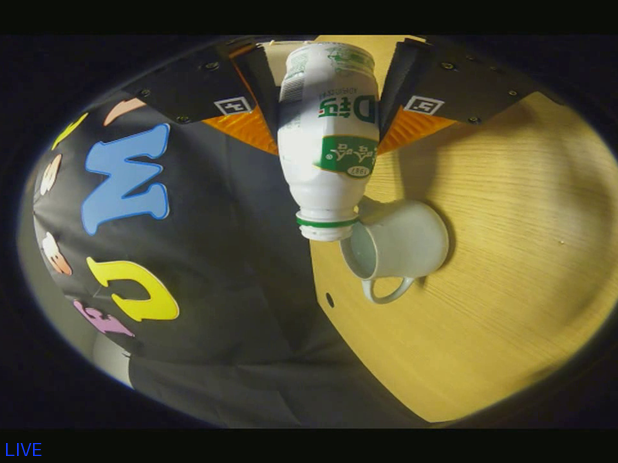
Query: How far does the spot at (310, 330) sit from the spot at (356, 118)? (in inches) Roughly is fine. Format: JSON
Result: {"result_in": 34}
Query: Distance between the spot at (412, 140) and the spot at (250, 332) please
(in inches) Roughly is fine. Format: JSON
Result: {"result_in": 34}
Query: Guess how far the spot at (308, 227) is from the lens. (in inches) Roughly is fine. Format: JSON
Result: {"result_in": 5}
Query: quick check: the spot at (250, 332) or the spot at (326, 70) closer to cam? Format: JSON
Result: {"result": "spot at (326, 70)"}
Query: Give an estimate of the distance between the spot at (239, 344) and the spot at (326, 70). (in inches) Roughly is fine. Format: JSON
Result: {"result_in": 36}
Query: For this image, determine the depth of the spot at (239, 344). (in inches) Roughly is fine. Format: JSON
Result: {"result_in": 28}
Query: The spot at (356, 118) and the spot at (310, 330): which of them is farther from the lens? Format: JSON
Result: {"result": "spot at (310, 330)"}
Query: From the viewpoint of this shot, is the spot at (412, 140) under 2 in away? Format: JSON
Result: {"result": false}
